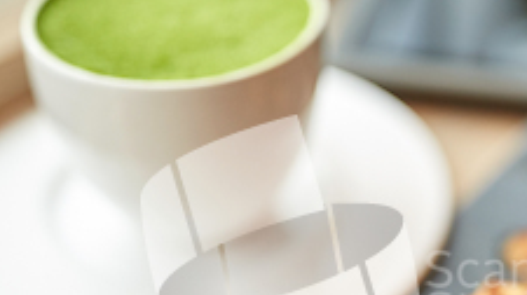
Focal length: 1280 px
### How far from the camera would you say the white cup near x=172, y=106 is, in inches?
13.2 in

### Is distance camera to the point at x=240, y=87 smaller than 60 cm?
yes

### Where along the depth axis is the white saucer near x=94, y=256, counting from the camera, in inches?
14.7 in

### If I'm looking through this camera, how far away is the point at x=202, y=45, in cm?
35.7 cm

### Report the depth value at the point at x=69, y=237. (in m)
0.381 m

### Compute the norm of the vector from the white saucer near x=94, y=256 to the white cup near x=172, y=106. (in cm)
6.2 cm

